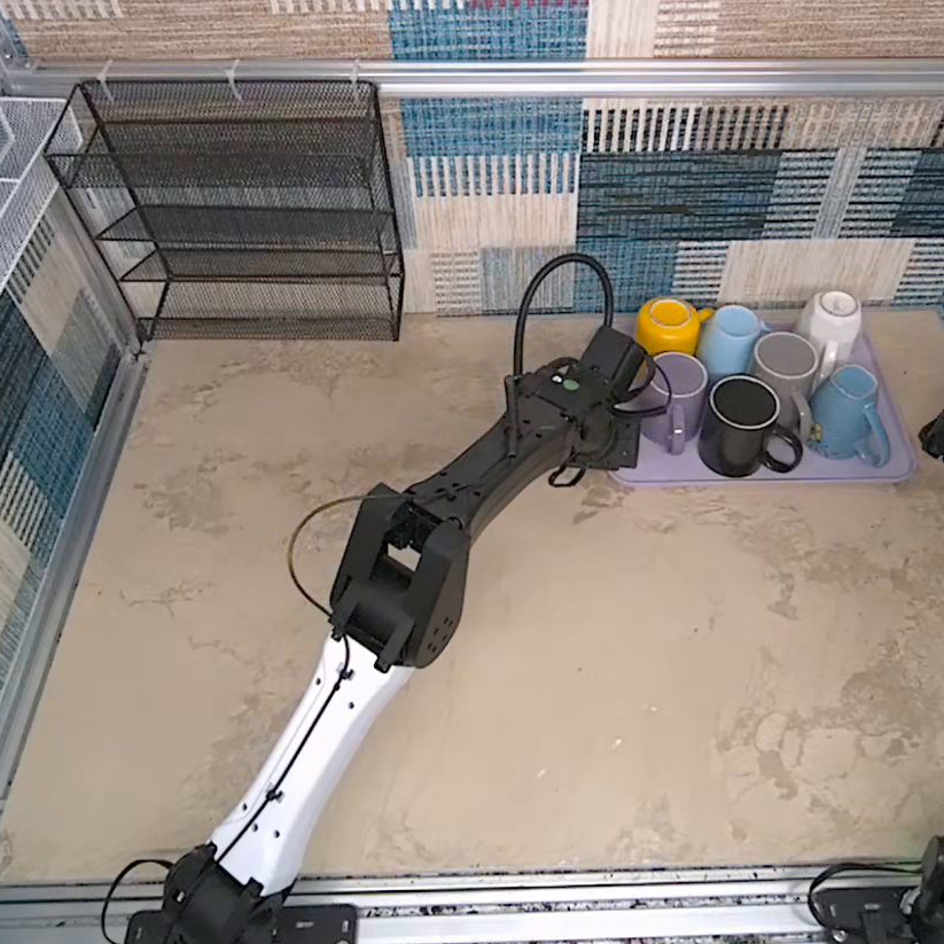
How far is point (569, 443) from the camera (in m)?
0.801
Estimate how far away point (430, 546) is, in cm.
65.9
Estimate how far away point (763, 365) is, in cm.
102.9
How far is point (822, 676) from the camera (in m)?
0.910
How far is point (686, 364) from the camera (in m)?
1.064
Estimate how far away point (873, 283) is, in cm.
124.7
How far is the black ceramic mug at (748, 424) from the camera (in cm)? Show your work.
Endpoints: (745, 374), (752, 474)
Physical span ≈ 12.2 cm
Apparent span = √((752 - 745)² + (474 - 374)²) = 100 px
Focal length ≈ 870 px
Depth = focal length · physical span / apparent span = 870 · 12.2 / 100 = 106.1 cm
